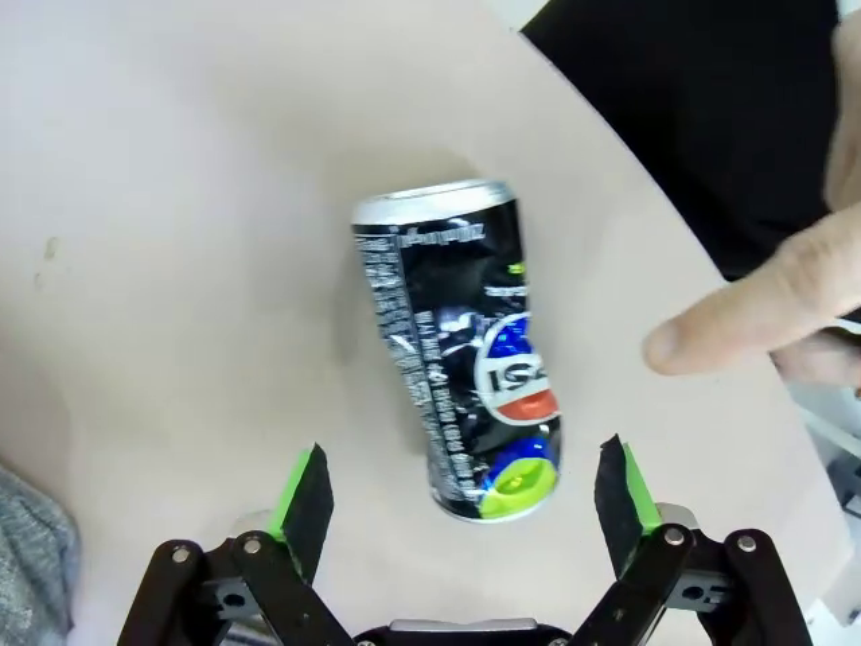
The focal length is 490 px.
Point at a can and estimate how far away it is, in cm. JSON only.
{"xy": [464, 365], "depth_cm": 14.3}
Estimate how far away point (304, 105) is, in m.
0.150
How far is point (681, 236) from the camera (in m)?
0.207
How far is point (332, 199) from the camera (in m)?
0.162
